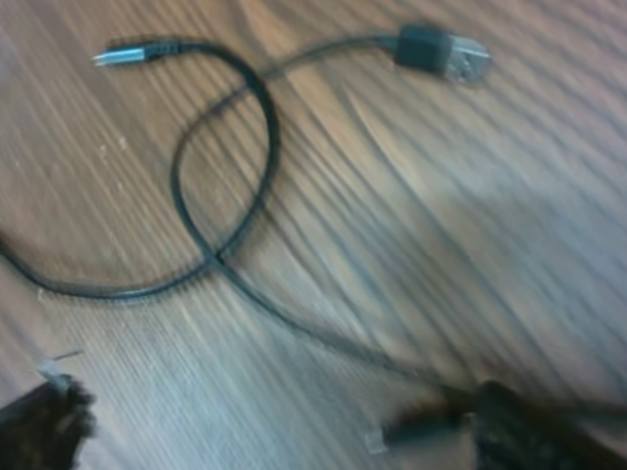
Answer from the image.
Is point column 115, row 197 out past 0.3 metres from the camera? no
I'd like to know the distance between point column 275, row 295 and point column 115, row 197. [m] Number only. 0.09
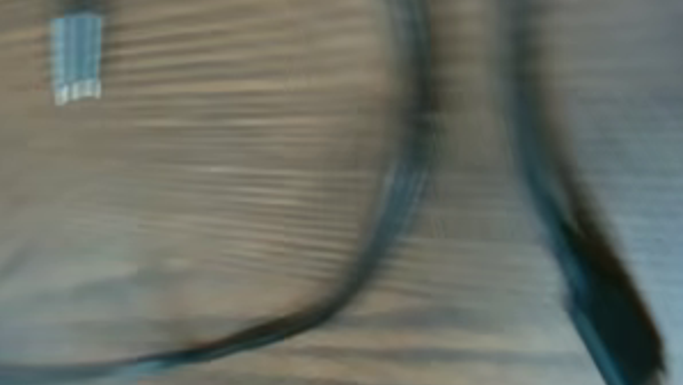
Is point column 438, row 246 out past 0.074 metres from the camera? yes
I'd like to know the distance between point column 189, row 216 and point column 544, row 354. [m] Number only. 0.10
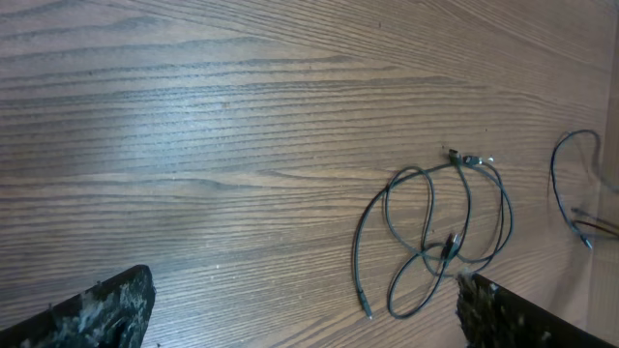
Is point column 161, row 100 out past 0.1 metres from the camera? yes
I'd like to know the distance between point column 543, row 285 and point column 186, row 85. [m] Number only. 0.74
